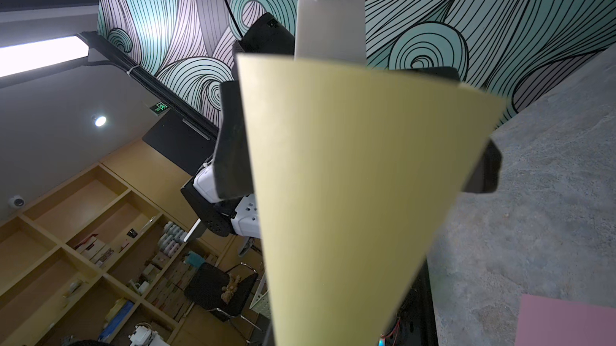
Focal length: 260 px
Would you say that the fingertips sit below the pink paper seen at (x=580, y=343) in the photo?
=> No.
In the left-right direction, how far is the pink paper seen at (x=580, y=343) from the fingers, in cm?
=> Right 26.5 cm.
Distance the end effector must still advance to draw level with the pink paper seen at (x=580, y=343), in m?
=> About 0.077 m.
